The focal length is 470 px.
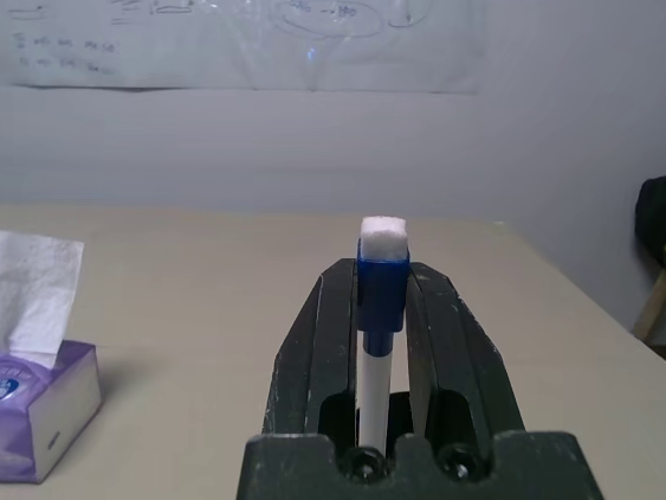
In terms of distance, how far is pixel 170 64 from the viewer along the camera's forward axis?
131.5 cm

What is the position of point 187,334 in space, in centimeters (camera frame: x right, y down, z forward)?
(-16.9, 9.8, 54.3)

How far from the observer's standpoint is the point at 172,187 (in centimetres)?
142.4

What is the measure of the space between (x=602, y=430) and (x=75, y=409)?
0.442m

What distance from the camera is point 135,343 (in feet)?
1.702

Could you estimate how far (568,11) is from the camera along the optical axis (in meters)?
1.275

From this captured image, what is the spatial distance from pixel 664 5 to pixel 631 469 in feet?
4.643

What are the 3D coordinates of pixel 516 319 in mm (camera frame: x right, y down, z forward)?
(238, 89, 606)

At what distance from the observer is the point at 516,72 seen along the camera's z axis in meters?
1.329

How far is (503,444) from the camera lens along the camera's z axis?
0.211 ft

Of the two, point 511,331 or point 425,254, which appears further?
point 425,254

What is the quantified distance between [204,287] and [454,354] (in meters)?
0.623

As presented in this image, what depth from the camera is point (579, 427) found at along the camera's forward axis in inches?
16.00

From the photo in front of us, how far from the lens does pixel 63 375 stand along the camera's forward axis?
36.1 centimetres

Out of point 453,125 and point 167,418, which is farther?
point 453,125

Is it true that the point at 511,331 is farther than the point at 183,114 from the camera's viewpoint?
No

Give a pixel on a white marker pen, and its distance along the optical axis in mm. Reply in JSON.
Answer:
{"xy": [381, 312], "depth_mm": 126}

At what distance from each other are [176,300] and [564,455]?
61.4 cm
